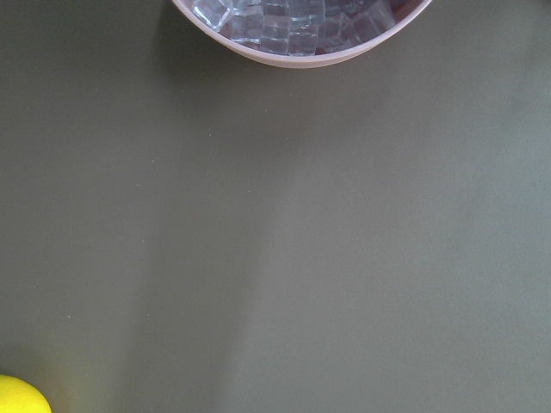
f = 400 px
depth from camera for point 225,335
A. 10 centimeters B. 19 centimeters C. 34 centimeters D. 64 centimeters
C
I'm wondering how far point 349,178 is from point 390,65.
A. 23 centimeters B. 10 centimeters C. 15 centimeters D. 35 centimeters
B
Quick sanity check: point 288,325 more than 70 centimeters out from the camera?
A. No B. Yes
A
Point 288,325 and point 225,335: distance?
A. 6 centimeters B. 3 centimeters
A
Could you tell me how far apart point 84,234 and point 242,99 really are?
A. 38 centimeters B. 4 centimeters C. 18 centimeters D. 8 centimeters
C
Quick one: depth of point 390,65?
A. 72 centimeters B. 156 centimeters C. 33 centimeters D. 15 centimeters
C
